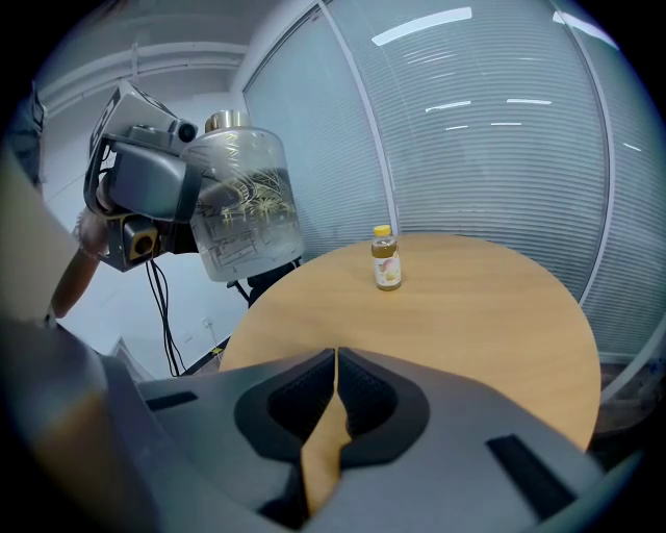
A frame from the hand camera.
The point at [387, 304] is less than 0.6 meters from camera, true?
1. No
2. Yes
2
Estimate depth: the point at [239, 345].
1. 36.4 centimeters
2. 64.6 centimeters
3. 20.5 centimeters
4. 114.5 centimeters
1
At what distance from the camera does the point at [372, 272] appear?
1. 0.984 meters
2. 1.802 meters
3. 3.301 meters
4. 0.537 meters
4
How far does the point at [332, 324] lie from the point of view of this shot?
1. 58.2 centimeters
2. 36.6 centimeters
2
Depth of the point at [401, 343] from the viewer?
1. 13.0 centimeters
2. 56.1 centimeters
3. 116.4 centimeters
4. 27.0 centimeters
4
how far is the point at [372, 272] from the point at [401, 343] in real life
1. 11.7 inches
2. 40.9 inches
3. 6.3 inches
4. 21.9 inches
1
